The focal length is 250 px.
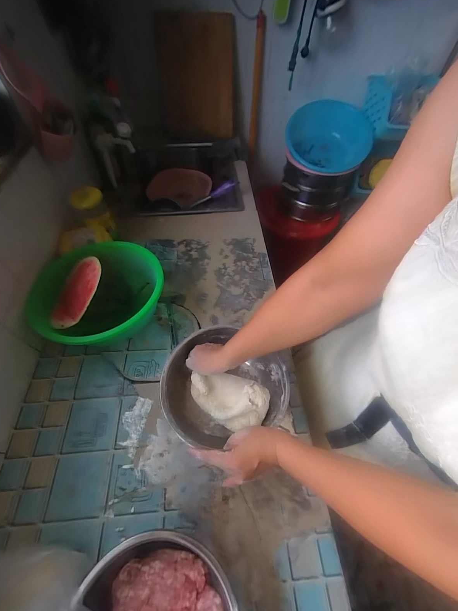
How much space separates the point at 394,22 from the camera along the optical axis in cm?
94.3

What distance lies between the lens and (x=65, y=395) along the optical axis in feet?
1.756

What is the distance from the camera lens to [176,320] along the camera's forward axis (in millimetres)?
640

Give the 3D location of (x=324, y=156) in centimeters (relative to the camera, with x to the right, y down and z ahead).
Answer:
(44.9, -70.3, 119.0)

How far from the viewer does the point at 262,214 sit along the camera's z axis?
4.205 feet

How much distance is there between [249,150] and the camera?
1.248 metres

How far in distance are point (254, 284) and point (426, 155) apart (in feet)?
1.769

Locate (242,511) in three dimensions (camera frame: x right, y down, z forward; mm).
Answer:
(23, 350, 434)

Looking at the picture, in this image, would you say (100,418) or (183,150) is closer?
(100,418)

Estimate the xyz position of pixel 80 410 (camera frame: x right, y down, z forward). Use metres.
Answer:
(-0.306, 0.214, 0.522)

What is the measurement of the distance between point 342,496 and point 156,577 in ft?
0.947

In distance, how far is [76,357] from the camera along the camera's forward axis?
57.9cm

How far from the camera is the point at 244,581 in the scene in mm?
389

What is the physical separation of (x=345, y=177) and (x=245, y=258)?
2.393ft

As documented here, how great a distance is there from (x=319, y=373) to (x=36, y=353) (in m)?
0.642

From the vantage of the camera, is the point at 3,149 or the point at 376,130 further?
the point at 376,130

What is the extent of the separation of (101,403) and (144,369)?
106 mm

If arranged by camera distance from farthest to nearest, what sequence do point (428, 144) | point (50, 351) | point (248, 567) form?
point (50, 351) → point (248, 567) → point (428, 144)

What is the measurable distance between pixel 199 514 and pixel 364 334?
0.409 metres

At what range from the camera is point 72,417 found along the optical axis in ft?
1.692

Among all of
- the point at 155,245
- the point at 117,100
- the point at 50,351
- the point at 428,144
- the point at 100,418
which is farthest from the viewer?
the point at 117,100

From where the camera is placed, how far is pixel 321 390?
1.935 feet

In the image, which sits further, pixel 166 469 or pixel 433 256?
pixel 166 469
